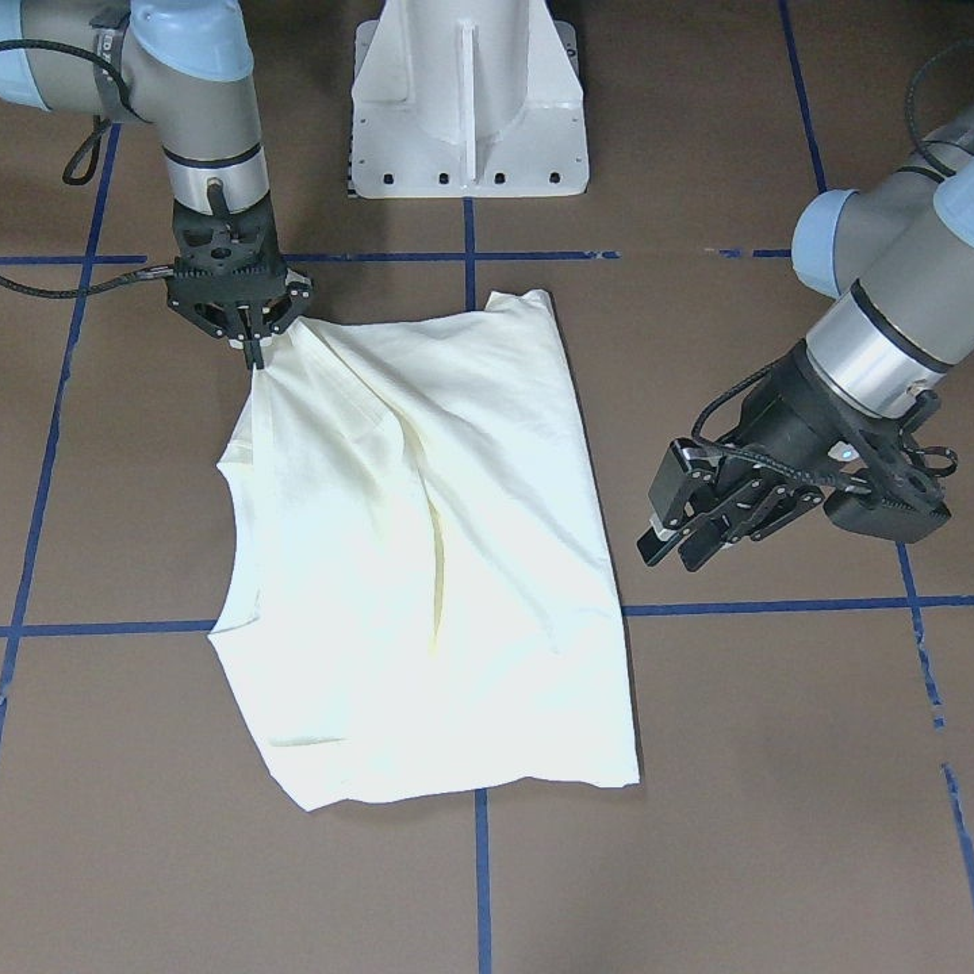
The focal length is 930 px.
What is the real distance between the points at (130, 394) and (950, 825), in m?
0.842
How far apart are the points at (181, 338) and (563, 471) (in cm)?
40.7
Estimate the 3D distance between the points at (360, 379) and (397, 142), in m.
0.318
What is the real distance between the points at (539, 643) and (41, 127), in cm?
82.1
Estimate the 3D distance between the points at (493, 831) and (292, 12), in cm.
97.7
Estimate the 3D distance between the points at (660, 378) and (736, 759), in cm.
38.0
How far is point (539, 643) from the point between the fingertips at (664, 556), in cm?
17.4
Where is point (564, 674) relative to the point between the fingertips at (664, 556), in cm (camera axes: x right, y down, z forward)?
-6.9, 10.9, 12.4
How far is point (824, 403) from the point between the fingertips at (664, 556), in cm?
18.0
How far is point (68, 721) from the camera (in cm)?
78.1
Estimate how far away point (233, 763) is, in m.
0.774
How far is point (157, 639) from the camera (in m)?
0.808
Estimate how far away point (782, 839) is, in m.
0.764
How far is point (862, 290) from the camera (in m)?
0.532
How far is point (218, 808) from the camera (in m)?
0.755
